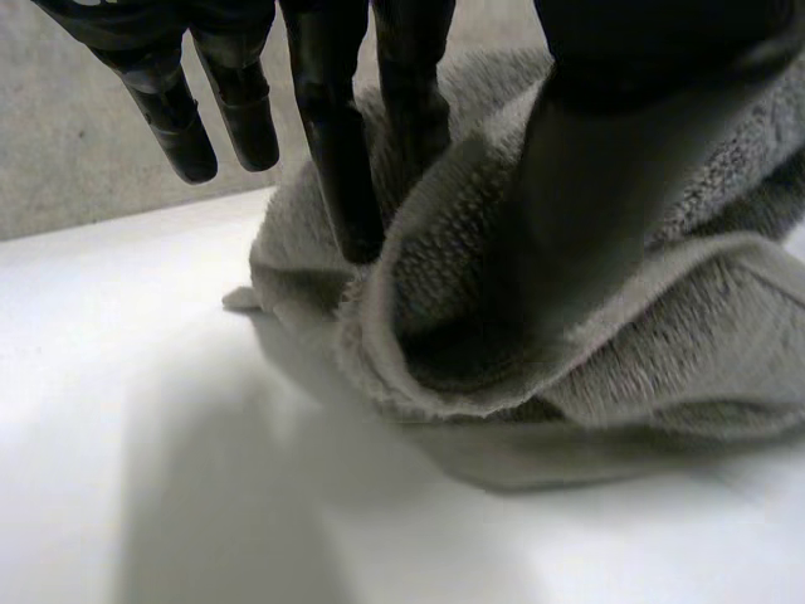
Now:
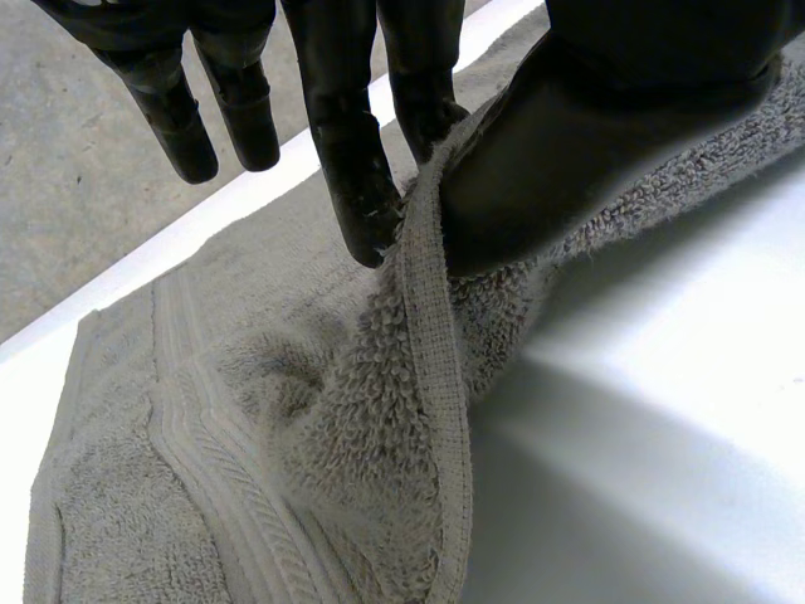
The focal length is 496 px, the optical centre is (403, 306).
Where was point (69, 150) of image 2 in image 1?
[85, 104]
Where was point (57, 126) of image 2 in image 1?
[84, 78]
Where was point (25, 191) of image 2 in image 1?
[21, 124]
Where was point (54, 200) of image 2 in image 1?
[47, 144]
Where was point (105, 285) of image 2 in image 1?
[56, 243]
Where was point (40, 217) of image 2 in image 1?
[25, 153]
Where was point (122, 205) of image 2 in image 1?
[113, 175]
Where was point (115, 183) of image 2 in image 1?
[116, 151]
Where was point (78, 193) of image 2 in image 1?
[75, 146]
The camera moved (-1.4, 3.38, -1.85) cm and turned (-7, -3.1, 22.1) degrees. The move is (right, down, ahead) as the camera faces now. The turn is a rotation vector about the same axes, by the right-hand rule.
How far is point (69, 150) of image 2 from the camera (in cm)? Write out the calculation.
Match in image 1: (85, 104)
Lens distortion: small
Corrected for the turn = (85, 104) rotated by (7, 3.1, -22.1) degrees = (45, 174)
Disparity in x = 45 − 69 = -24 px
Pixels from centre = 45 − 403 = -358 px
Depth = (focal length × move right − pixels from centre × move ahead) ÷ disparity = (496 × (-1.4) − (-358) × (-1.85)) ÷ (-24) = (-694.4 − 662.3) ÷ (-24) = -1356.7 ÷ (-24) = 56.5 cm
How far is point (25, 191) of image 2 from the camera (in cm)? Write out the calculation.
Match in image 1: (21, 124)
Lens distortion: small
Corrected for the turn = (21, 124) rotated by (7, 3.1, -22.1) degrees = (-1, 218)
Disparity in y = 218 − 191 = 27 px
Pixels from centre = 218 − 306 = -88 px
Depth = (focal length × move down − pixels from centre × move ahead) ÷ disparity = (496 × 3.38 − (-88) × (-1.85)) ÷ 27 = (1676.48 − 162.8) ÷ 27 = 1513.68 ÷ 27 = 56.1 cm
